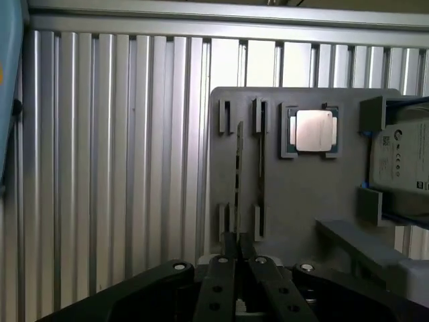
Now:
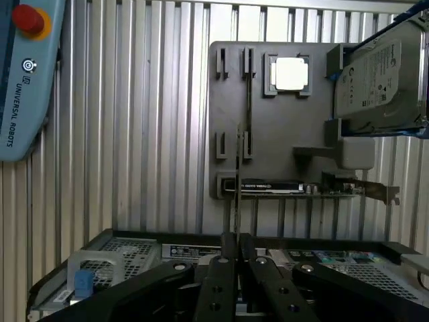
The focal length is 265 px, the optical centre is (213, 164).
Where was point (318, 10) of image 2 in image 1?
[349, 45]
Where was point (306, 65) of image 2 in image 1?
[335, 119]
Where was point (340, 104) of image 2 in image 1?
[380, 171]
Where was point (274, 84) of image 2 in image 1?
[293, 144]
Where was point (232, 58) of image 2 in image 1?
[240, 109]
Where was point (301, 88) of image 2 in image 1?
[329, 149]
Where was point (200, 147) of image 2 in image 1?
[199, 219]
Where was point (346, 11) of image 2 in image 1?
[385, 47]
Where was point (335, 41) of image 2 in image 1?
[370, 84]
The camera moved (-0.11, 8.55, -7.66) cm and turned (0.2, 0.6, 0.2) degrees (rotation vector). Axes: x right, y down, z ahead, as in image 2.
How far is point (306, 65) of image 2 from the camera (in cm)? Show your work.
In image 1: (335, 119)
Lens distortion: small
With the camera's turn undone = (335, 119) rotated by (-0.2, -0.6, -0.2) degrees = (331, 120)
Shift in y = 120 - 65 = 55 px
Pixels from centre = 120 - 164 = -44 px
Depth = (focal length · move down - pixels from centre · move ahead) / shift = (265 · 8.55 - (-44) · (-7.66)) / 55 = (2265.75 - 337.04) / 55 = 1928.71 / 55 = 35.1 cm
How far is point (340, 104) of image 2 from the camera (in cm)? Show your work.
In image 1: (380, 171)
Lens distortion: small
With the camera's turn undone = (380, 171) rotated by (-0.2, -0.6, -0.2) degrees = (376, 171)
Shift in y = 171 - 104 = 67 px
Pixels from centre = 171 - 164 = 7 px
Depth = (focal length · move down - pixels from centre · move ahead) / shift = (265 · 8.55 - 7 · (-7.66)) / 67 = (2265.75 - (-53.62)) / 67 = 2319.37 / 67 = 34.6 cm
